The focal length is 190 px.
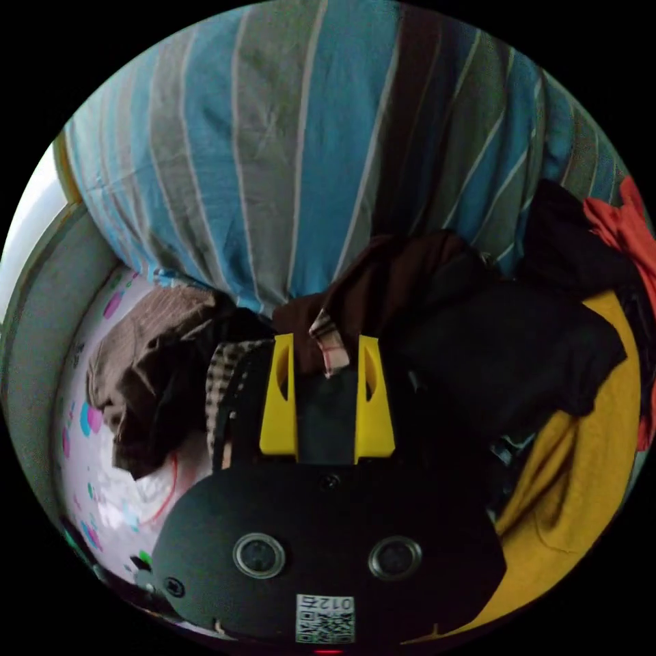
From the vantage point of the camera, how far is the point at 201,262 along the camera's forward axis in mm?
312

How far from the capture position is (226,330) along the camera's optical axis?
0.325m

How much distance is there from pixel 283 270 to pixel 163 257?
12.44 inches

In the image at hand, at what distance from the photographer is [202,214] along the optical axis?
0.225m

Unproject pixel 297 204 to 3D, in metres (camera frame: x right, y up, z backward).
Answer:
(-0.039, 0.158, -0.203)

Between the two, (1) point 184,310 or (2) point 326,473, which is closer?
(2) point 326,473

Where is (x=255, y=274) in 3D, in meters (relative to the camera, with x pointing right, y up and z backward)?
(-0.129, 0.104, -0.313)

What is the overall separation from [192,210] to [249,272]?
0.489 feet

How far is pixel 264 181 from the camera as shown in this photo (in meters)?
0.181

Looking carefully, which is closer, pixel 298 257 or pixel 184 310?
pixel 298 257

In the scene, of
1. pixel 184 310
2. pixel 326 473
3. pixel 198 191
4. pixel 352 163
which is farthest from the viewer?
pixel 184 310

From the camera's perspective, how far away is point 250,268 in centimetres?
30.4

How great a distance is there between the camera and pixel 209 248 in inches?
11.14

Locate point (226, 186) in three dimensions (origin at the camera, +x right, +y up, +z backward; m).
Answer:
(-0.135, 0.194, -0.186)

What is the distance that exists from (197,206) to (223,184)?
0.225 ft

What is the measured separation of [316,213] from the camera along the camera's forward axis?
0.687 feet

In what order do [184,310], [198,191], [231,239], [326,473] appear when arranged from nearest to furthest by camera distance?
[326,473] → [198,191] → [231,239] → [184,310]

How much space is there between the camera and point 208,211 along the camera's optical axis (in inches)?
8.70

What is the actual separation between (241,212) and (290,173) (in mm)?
94

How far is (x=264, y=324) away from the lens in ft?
1.248

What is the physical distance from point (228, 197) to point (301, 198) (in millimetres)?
107

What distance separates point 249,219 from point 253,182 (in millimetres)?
56

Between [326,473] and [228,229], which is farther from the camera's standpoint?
[228,229]
